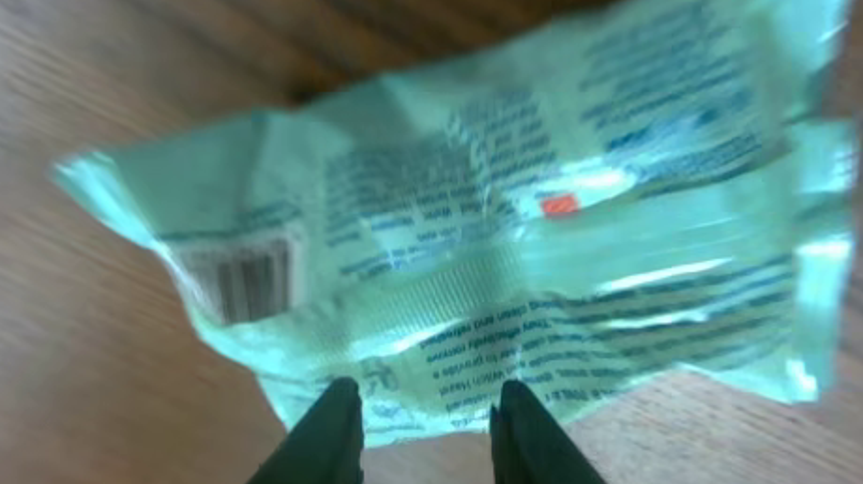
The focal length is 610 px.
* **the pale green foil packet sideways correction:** 2.2cm right
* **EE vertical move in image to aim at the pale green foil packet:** up
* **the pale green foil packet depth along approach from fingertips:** 2.7cm
